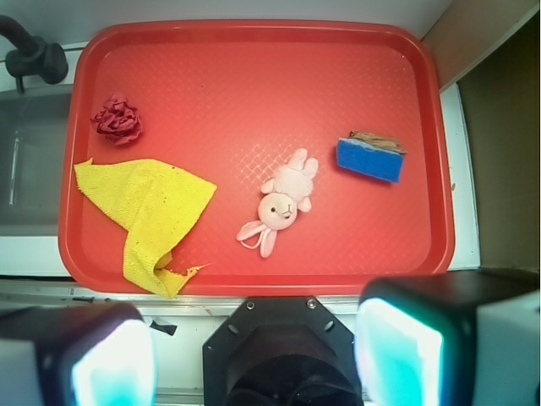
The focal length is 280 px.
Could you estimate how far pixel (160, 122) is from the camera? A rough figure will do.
The camera depth at pixel (160, 122) is 299mm.
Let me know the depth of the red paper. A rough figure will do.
In this image, the depth of the red paper is roughly 280mm.
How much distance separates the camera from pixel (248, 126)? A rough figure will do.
From the lens, pixel (248, 126) is about 303mm away.
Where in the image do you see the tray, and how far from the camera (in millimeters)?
(254, 274), 281mm
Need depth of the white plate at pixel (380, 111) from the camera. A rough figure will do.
This image doesn't seem to have a white plate in it.
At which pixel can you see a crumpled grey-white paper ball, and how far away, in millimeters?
I don't see a crumpled grey-white paper ball.
